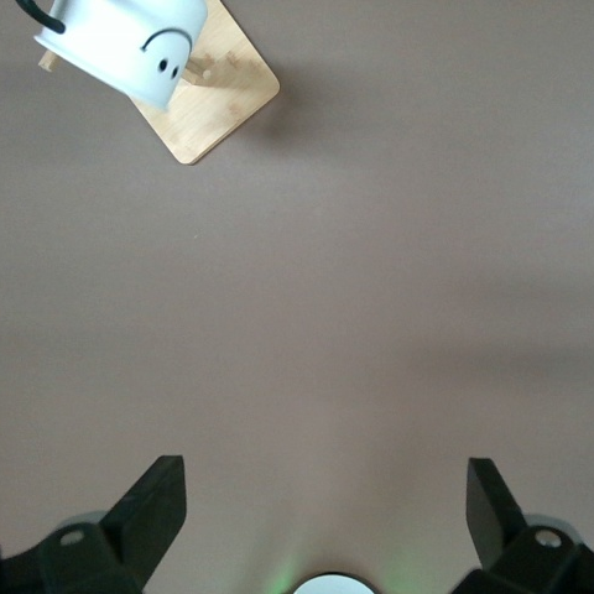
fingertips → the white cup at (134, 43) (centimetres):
31.5
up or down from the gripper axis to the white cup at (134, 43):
up
